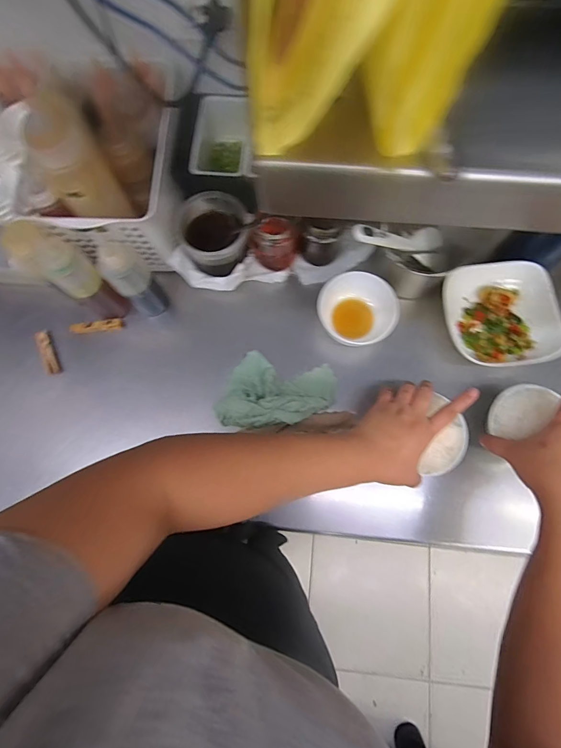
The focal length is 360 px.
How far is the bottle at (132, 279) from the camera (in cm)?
49.5
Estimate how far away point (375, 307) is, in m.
0.492
